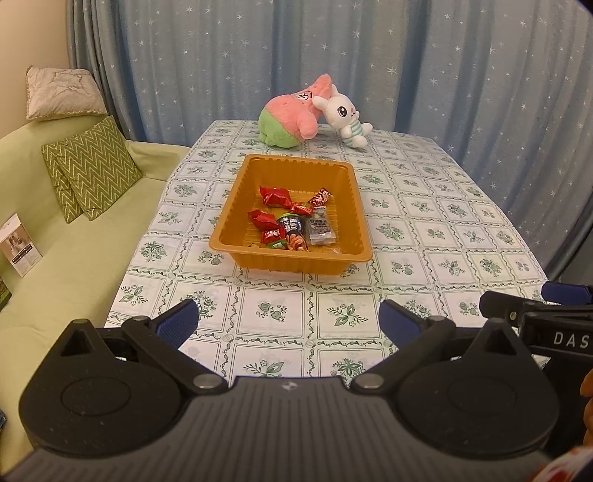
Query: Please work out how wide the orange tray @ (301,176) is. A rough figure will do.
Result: Approximately 21 centimetres
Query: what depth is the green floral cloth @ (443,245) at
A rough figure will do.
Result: Approximately 45 centimetres
